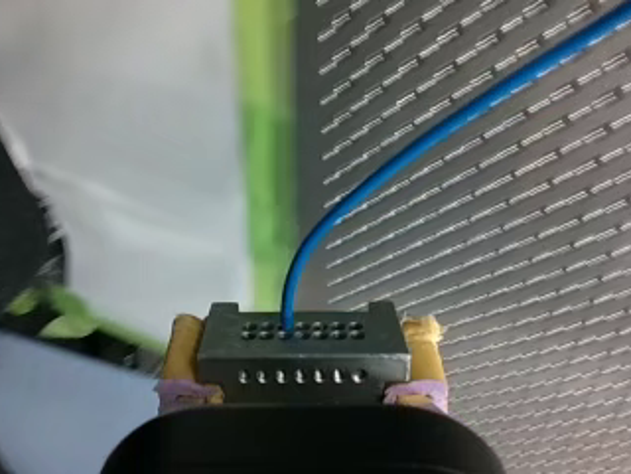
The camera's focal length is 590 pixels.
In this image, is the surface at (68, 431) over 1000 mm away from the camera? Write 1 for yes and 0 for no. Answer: 0
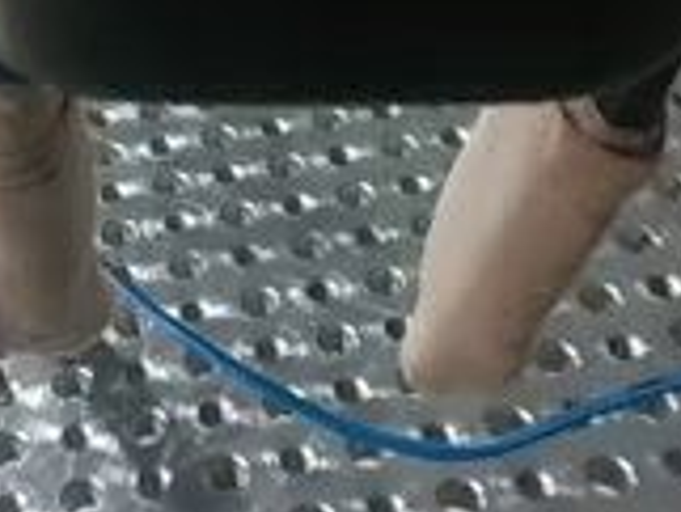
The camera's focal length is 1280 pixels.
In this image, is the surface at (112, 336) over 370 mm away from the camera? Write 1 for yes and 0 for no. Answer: 0
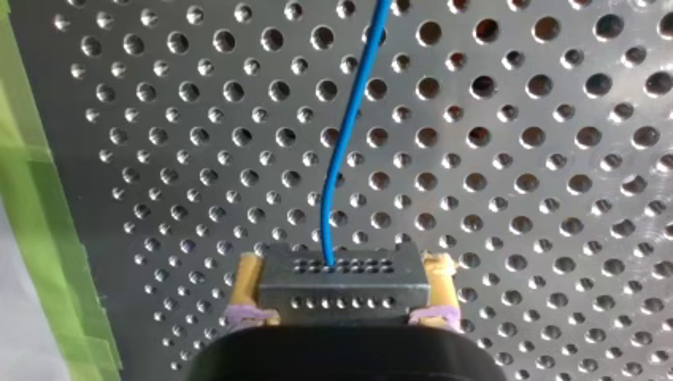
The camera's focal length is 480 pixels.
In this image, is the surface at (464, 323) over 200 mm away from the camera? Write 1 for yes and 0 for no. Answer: 1
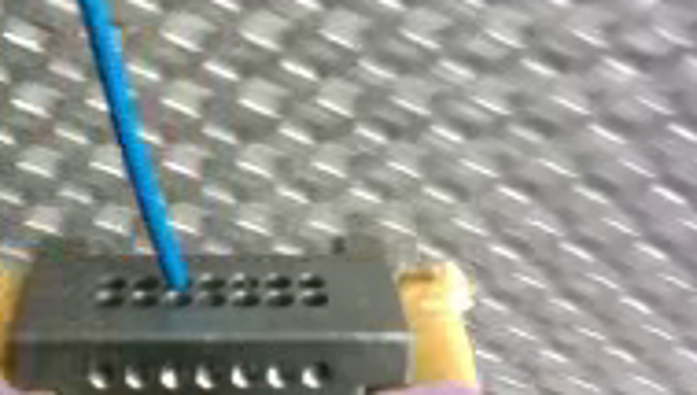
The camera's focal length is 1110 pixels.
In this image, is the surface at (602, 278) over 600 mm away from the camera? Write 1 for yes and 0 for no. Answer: 0
